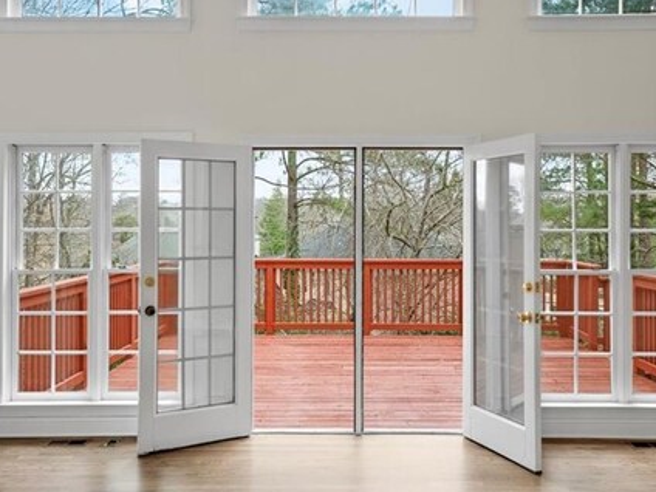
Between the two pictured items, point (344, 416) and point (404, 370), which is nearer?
point (344, 416)

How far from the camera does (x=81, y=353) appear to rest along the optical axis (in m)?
5.07

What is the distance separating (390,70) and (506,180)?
43.4 inches

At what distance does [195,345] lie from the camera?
4892mm

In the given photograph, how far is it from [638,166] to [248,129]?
106 inches

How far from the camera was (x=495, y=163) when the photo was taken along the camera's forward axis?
4661mm

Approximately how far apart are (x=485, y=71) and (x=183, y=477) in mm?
3201

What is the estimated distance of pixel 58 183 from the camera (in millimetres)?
5059

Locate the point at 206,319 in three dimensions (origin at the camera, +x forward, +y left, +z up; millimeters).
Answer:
(4921, 814, -492)

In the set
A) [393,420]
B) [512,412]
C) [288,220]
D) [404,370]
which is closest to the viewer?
[512,412]

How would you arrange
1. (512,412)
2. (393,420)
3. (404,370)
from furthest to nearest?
(404,370), (393,420), (512,412)

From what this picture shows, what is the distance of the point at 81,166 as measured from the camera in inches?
199

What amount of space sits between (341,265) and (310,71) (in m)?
4.04

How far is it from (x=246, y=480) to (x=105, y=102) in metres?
2.65

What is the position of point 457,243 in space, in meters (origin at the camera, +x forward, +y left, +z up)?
(9.51, -1.71, 0.03)

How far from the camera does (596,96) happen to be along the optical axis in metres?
4.80

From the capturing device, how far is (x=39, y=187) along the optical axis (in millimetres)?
5082

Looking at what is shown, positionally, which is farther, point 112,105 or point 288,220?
point 288,220

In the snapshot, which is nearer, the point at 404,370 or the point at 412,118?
the point at 412,118

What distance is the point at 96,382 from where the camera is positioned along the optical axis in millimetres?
5039

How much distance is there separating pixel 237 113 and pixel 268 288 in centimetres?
411

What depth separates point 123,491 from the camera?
13.2 feet

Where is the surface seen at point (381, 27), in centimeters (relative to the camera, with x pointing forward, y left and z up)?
(486, -36, 149)
